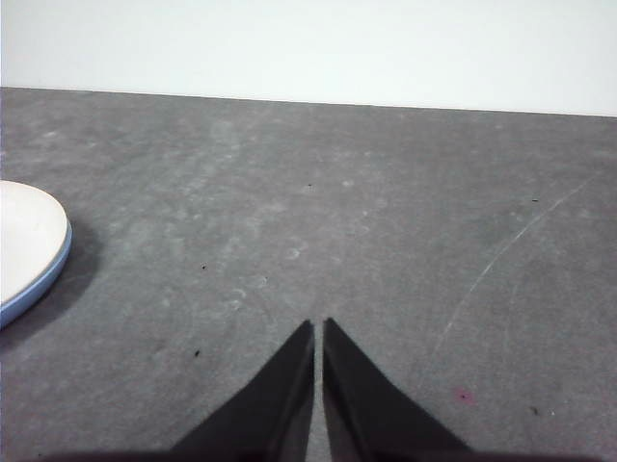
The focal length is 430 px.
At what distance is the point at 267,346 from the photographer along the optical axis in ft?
0.90

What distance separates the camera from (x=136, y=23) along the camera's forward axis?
2.211 ft

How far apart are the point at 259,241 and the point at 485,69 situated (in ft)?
1.55

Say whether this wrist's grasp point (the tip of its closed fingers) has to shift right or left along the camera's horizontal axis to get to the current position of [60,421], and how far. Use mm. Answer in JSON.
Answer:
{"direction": "left", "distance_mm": 135}

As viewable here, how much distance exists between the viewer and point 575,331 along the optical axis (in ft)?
0.94

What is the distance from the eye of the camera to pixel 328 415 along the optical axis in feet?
0.36

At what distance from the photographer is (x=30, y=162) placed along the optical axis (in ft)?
1.67

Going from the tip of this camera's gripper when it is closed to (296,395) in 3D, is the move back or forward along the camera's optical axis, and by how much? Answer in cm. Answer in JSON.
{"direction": "back", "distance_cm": 3.8}

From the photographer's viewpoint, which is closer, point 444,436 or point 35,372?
point 444,436

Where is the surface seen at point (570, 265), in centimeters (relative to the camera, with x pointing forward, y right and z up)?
(34.9, 20.3, -2.8)

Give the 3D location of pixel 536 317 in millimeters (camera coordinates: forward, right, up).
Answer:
(299, 151, -60)

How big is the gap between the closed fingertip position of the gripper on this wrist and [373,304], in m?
0.19

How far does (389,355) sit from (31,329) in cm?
23.2

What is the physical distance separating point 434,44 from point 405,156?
0.706 feet

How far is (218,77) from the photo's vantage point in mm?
702

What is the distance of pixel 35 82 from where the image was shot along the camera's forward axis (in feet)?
2.46

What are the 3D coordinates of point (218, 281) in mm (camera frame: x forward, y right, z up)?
(327, -74, -39)

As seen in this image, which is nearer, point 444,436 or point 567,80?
point 444,436

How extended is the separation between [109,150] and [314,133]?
0.26m

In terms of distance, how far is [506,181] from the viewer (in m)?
0.47

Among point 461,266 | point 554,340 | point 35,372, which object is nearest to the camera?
point 35,372

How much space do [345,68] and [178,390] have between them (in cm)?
55.4

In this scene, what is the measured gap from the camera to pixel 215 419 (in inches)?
2.94

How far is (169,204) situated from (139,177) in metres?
0.08

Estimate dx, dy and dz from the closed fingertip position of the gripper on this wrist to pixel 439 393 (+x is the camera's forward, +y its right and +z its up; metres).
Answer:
(0.124, 0.068, -0.063)

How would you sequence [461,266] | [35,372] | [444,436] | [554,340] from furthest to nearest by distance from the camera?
[461,266] > [554,340] > [35,372] > [444,436]

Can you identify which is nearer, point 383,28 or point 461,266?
point 461,266
